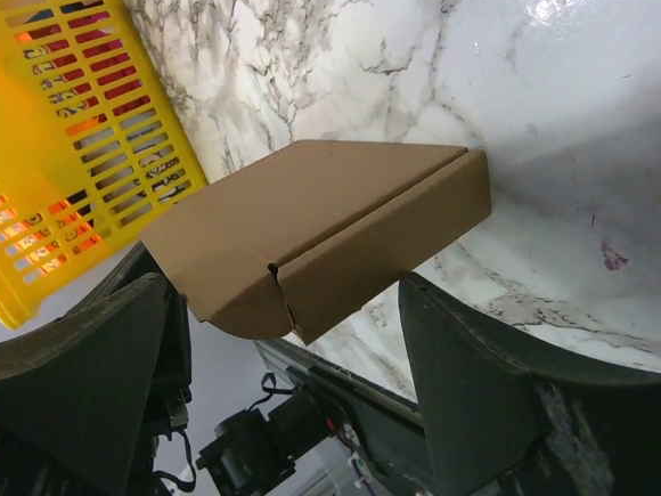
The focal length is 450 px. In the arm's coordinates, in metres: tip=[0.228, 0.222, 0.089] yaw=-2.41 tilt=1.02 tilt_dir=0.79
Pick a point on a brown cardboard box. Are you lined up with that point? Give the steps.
Brown cardboard box: pixel (287, 244)
Going straight down, the gripper lands at: (447, 192)
Gap right in the picture ≈ -0.001 m
Gap up in the picture ≈ 0.020 m, ignoring height (the point only appears below the landing spot because of the viewpoint)
Picture right, in the arm's axes = (cos(yaw), sin(yaw)) = (cos(-2.41), sin(-2.41)) = (-0.744, -0.668)
Picture up, in the arm's axes = (-sin(yaw), cos(yaw)) = (0.668, -0.744)
Move = gap right × picture right + gap up × picture up = -0.001 × (-0.744, -0.668) + 0.020 × (0.668, -0.744) = (0.014, -0.014) m
Goal = tip + move = (0.228, 0.222) + (0.014, -0.014) = (0.242, 0.208) m
Distance to move = √(0.014² + (-0.014)²) = 0.01980 m
Lined up (within 0.02 m)? 0.01980 < 0.02, so yes
